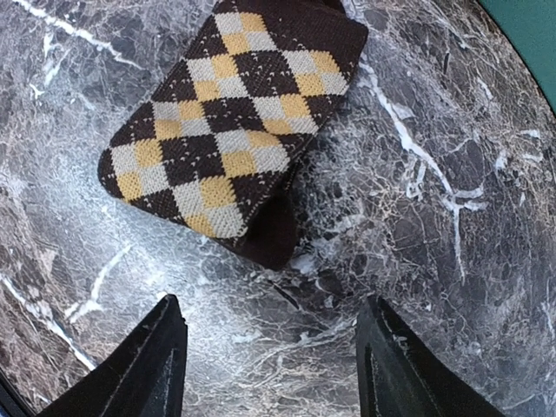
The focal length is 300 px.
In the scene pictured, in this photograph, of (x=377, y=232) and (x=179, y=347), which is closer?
(x=179, y=347)

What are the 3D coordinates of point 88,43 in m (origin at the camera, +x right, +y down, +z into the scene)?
(-0.113, -0.103, 0.142)

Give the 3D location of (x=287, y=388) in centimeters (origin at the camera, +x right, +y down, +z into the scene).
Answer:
(1.0, 10.1, 14.7)

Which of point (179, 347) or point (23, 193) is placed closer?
point (179, 347)

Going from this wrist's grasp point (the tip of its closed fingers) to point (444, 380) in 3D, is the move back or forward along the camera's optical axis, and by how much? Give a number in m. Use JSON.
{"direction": "back", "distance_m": 0.039}

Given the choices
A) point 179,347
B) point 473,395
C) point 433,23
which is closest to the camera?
point 473,395

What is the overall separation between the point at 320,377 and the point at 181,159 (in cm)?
13.4

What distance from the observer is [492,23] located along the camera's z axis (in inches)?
5.56

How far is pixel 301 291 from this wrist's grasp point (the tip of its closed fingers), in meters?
0.07

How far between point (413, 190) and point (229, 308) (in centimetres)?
11.4

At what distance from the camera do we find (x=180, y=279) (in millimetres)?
145

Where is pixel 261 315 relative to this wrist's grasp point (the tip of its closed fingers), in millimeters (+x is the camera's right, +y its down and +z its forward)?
(-5, 24, 65)

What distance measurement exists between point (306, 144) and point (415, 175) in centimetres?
6.5

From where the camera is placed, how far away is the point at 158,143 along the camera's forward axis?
0.394ft

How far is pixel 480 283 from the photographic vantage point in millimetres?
145

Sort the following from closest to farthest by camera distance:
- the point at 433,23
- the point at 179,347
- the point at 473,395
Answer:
the point at 473,395 < the point at 179,347 < the point at 433,23

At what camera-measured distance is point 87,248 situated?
14.5 cm

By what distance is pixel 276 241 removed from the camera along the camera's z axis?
0.13 metres

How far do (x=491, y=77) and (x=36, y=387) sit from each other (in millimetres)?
384

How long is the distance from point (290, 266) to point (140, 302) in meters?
0.08

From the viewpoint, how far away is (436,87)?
14.3 centimetres

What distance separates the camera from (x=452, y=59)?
0.14 metres

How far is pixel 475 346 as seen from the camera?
0.480ft

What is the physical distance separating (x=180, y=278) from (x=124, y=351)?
0.09 m

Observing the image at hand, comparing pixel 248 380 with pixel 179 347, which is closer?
pixel 179 347

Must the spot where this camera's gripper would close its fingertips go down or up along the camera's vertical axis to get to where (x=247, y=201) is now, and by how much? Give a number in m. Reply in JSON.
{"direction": "up", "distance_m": 0.033}

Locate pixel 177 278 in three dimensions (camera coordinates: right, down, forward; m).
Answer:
(-0.047, 0.035, 0.145)
